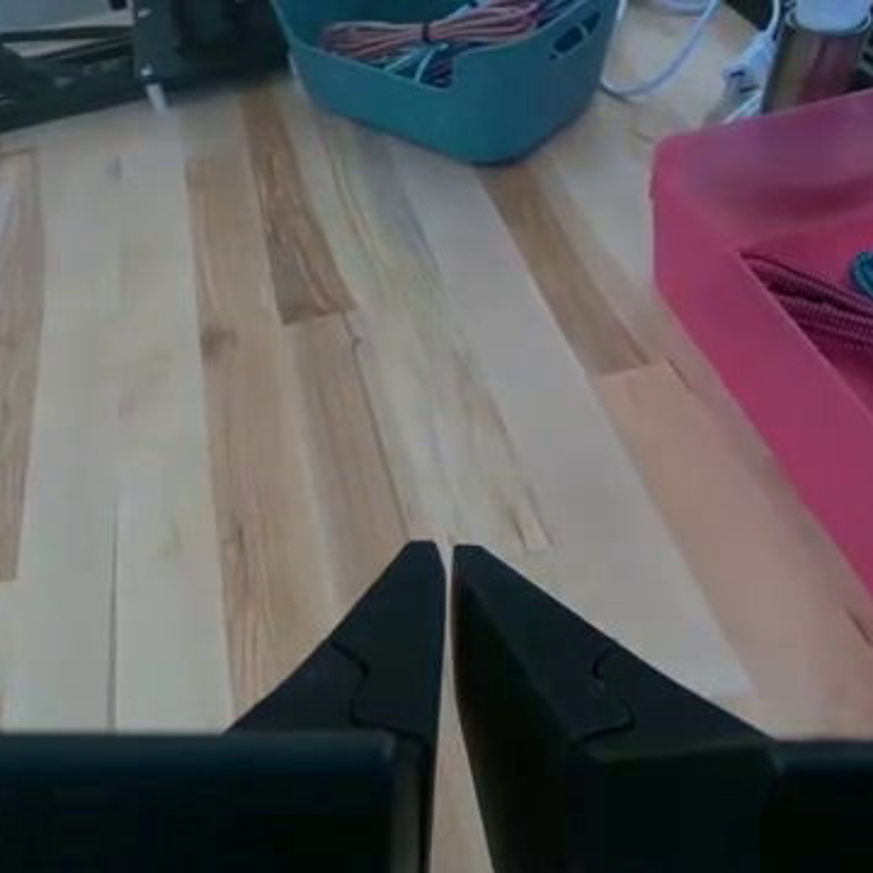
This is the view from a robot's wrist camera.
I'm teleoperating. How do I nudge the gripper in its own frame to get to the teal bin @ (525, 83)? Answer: right by 7.2 cm, up by 8.7 cm and forward by 37.9 cm
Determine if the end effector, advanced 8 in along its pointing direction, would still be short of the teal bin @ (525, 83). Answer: yes
